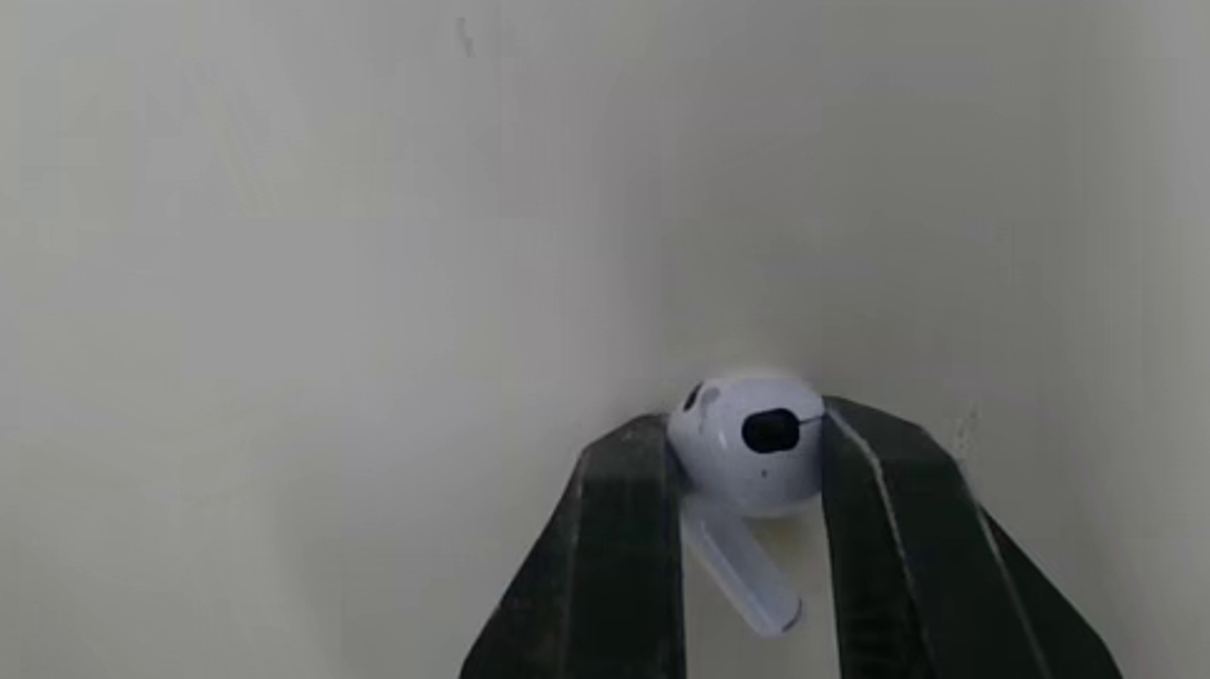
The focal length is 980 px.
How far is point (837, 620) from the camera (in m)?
0.083
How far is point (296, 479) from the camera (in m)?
0.101
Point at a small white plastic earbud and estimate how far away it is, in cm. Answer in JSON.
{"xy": [747, 432], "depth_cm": 9.2}
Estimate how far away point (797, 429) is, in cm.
9.1
